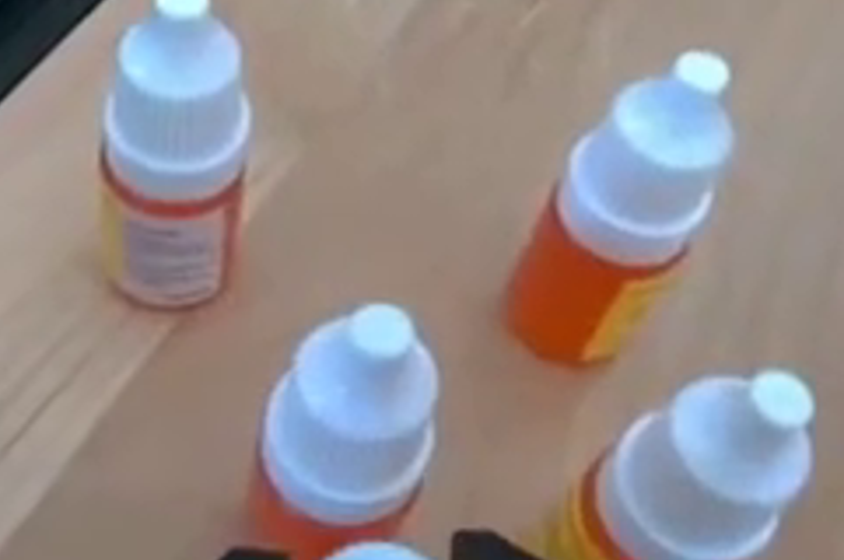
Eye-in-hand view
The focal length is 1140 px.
Someone wants to drag the white cap at (351, 397) to the bottle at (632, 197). Do they drag it right or left in the picture?
1) left 2) right
-> 2)
With respect to the white cap at (351, 397), does the bottle appear down or up in the frame?
1) up 2) down
-> 1)
